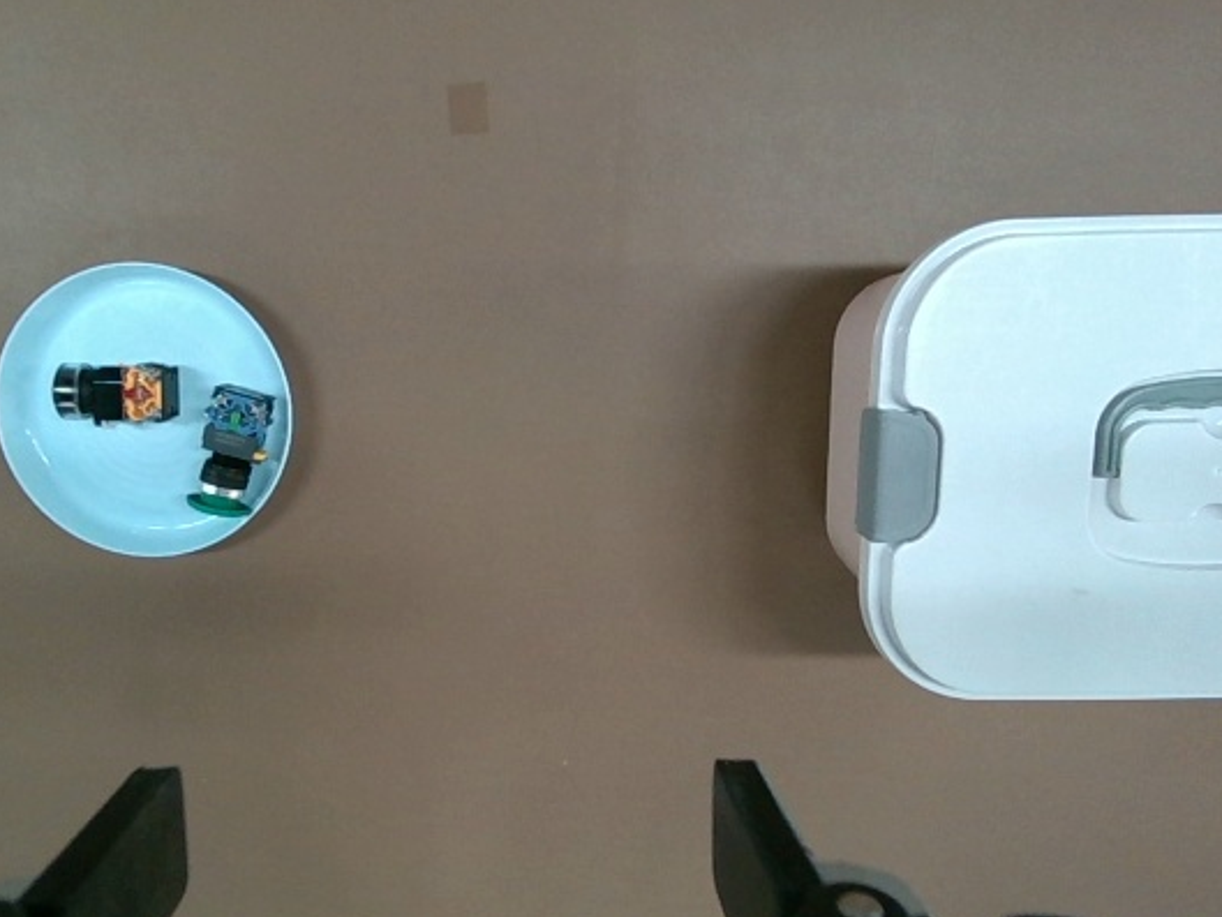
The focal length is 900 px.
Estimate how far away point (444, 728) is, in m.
0.610
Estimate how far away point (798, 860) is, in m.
0.116
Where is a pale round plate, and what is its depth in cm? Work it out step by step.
Pixel: (112, 483)
Endpoints: (143, 264), (143, 555)
Apparent span = 555 − 264 = 291 px
Actual span ≈ 18.4 cm
Distance = focal length × actual span / apparent span = 900 × 18.4 / 291 = 56.9 cm
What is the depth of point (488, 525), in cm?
58.7
